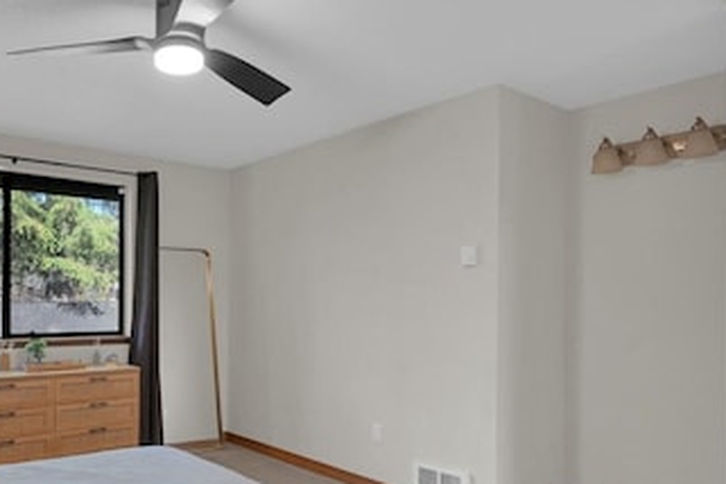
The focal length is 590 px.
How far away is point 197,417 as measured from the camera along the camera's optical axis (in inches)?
185

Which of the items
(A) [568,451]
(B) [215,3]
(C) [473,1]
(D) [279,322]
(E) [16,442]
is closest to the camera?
(B) [215,3]

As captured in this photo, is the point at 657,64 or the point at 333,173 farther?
the point at 333,173

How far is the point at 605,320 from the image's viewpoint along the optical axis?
12.4 feet

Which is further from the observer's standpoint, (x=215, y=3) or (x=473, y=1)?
(x=473, y=1)

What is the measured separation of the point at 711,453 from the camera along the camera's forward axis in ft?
11.1

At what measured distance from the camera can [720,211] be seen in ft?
11.4

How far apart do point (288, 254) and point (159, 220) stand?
1.07m

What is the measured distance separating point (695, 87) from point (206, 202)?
331cm

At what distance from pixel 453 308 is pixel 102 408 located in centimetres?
239

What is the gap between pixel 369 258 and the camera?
404 cm

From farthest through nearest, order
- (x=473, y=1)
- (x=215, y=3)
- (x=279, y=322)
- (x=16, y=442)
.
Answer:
1. (x=279, y=322)
2. (x=16, y=442)
3. (x=473, y=1)
4. (x=215, y=3)

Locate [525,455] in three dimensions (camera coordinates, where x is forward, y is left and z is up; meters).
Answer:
(3.51, -0.86, -1.21)

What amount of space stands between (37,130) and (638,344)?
12.8 feet

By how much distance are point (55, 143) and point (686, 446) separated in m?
4.31

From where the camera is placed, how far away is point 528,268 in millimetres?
3630

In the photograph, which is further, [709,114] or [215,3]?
[709,114]

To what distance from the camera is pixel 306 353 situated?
4379 mm

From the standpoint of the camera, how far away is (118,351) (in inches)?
168

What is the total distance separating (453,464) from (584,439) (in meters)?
0.83

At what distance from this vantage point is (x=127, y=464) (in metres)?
2.04

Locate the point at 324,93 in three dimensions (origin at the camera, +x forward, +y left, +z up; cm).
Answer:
(343, 25, 82)

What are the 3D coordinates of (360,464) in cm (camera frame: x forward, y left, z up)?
(394, 4, -150)
